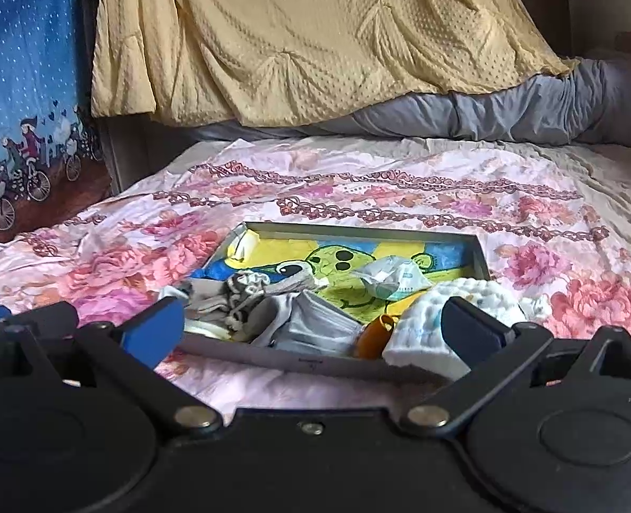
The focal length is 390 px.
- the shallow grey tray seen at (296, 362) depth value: 40.3cm.
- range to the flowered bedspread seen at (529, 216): 65.0cm.
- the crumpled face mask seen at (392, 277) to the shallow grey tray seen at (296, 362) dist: 17.0cm.
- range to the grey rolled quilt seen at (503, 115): 87.0cm.
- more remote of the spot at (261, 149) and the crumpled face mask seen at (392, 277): The spot at (261, 149).
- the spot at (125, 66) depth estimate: 107.8cm.
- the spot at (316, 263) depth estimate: 57.7cm.
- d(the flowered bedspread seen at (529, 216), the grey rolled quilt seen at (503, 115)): 36.2cm.
